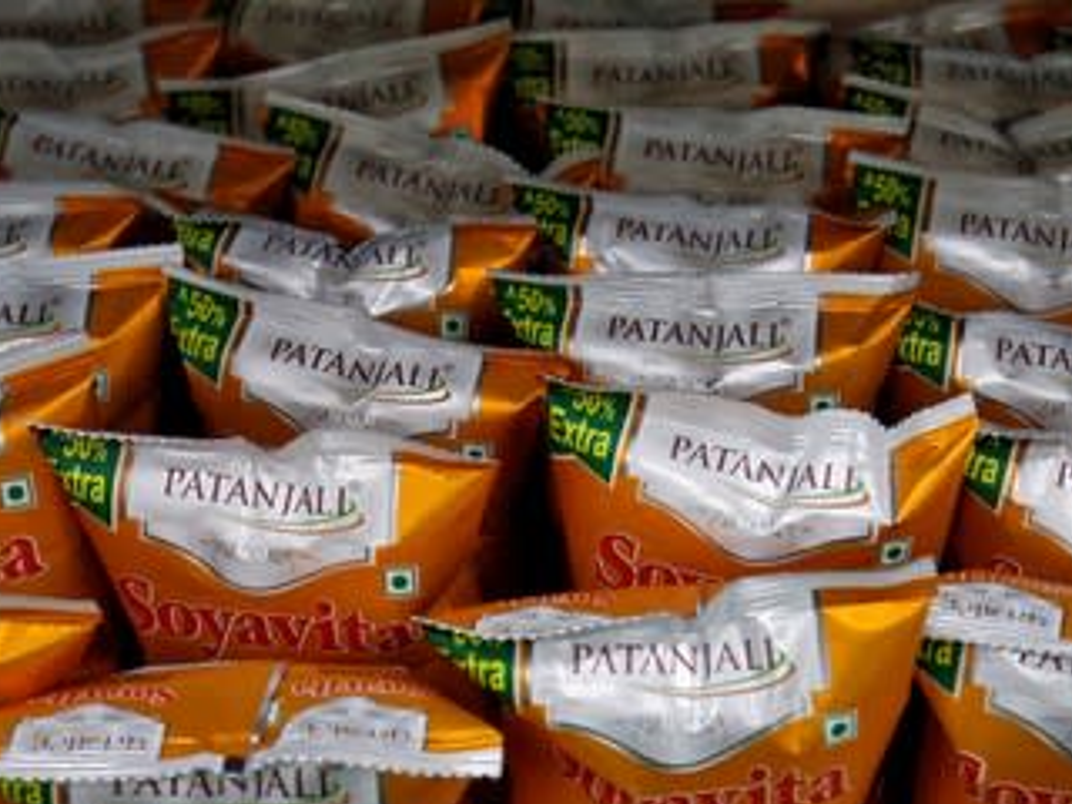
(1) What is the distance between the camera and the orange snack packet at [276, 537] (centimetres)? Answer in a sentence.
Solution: The orange snack packet at [276, 537] has a depth from the camera of 74.7 centimetres.
